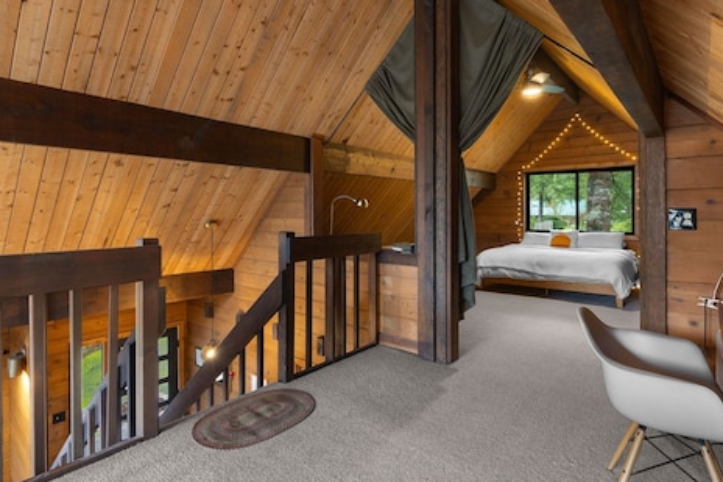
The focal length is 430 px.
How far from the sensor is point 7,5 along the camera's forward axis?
2.07 m

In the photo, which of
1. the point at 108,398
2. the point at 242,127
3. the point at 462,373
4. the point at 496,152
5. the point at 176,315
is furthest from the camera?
the point at 496,152

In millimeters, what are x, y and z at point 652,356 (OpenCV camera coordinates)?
(1297, 509, 1919)

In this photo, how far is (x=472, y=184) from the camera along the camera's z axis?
7.13 meters

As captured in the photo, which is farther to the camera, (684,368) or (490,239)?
(490,239)

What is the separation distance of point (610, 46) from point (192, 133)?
274 cm

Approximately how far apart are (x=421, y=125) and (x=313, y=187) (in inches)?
56.2

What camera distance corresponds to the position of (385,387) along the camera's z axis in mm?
2661

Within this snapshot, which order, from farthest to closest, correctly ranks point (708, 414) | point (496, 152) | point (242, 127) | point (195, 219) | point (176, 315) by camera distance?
point (496, 152)
point (176, 315)
point (195, 219)
point (242, 127)
point (708, 414)

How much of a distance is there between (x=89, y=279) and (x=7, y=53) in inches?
55.9

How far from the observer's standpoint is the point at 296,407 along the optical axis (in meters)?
2.39

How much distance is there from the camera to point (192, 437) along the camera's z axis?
6.84 ft

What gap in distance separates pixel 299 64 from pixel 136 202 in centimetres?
176

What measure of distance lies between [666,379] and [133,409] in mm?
2571

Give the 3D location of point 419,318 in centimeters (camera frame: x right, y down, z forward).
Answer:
(43, 55, 312)

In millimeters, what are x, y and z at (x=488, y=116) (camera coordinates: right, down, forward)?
(958, -943, 3150)

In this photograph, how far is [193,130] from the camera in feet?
10.2

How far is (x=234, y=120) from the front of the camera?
3.38m

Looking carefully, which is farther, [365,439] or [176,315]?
[176,315]

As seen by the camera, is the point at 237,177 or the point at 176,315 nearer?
the point at 237,177

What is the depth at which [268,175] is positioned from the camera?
4.15 metres

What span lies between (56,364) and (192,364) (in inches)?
65.2

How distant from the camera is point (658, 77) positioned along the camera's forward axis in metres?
2.18
